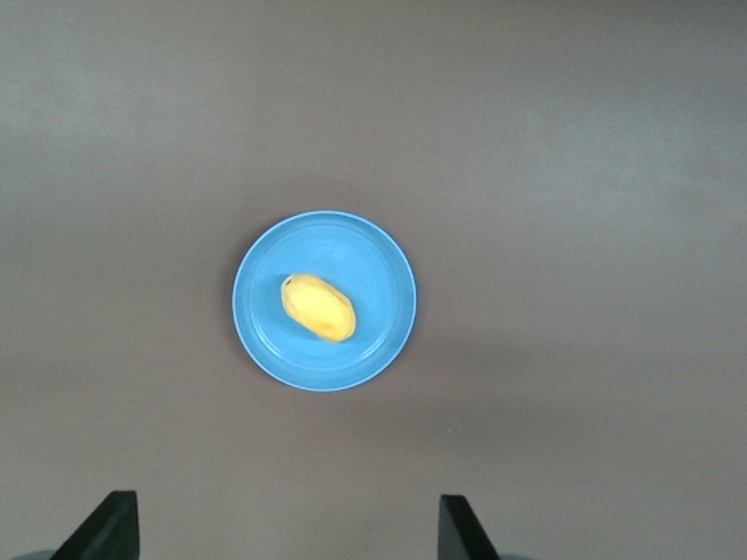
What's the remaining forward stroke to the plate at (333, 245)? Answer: Roughly 40.6 cm ahead of the tips.
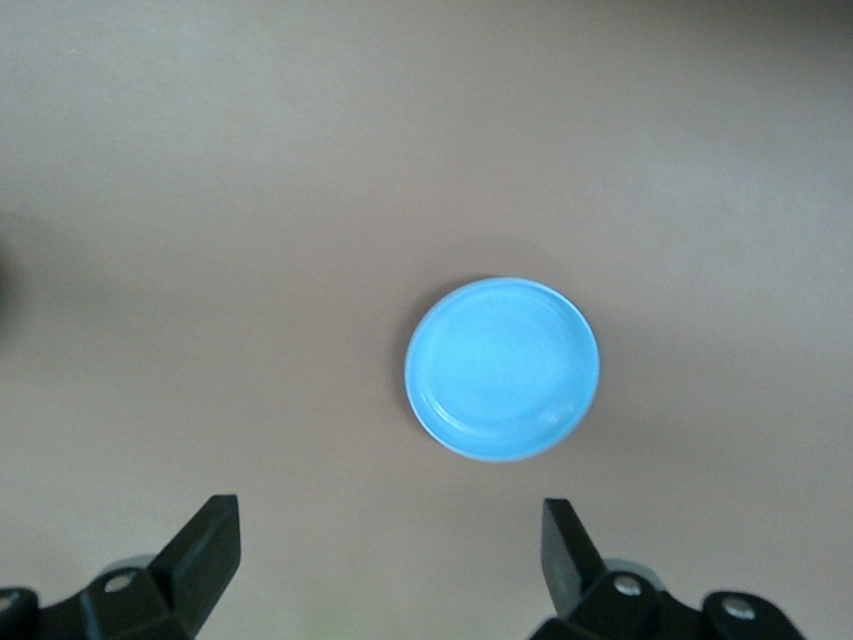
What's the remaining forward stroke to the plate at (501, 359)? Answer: Roughly 37.5 cm ahead of the tips.
